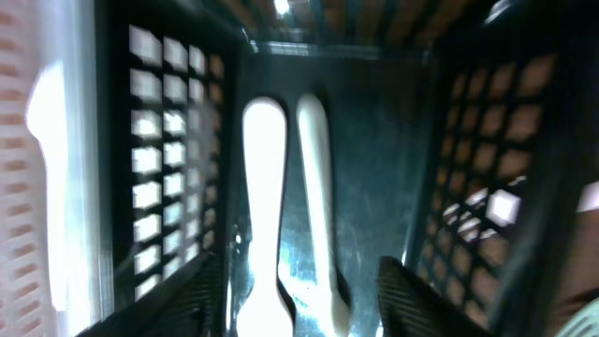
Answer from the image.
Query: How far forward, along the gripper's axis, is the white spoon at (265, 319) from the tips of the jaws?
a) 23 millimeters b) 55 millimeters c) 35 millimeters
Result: b) 55 millimeters
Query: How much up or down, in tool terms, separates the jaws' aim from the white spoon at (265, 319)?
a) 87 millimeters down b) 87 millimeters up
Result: a) 87 millimeters down
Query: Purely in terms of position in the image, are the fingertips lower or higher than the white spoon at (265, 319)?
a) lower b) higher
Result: b) higher
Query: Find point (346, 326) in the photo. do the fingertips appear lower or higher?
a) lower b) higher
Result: b) higher
